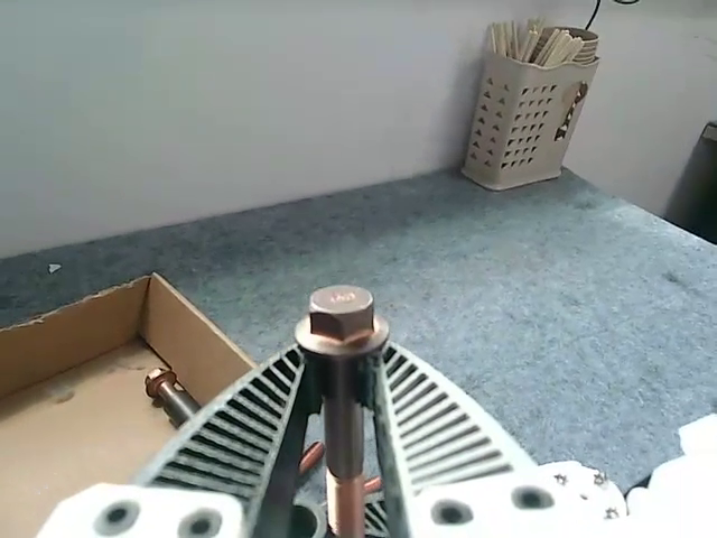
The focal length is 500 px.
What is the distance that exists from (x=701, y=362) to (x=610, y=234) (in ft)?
0.673

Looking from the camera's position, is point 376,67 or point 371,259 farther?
point 376,67

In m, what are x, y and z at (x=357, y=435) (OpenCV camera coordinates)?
(0.000, 0.044, 0.133)

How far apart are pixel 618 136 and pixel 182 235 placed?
736 millimetres

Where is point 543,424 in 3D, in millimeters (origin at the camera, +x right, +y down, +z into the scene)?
(130, 108, 354)

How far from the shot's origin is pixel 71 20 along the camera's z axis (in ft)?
1.237

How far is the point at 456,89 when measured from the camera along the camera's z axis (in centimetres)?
62.6

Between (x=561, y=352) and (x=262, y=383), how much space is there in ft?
1.192

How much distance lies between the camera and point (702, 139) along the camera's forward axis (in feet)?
3.437

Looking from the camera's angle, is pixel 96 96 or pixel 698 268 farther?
pixel 698 268

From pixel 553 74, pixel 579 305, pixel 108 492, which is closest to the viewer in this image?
pixel 108 492

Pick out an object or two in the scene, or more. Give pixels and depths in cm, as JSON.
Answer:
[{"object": "copper-coloured hex-head metal bolt", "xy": [342, 319], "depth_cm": 11.5}]

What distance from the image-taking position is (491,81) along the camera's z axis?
61.5cm

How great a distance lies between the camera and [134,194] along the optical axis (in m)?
0.474

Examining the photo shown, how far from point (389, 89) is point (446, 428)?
1.738ft

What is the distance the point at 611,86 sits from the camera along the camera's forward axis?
0.771 meters

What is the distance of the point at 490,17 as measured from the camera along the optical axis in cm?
59.6

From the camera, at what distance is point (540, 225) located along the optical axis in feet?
1.945
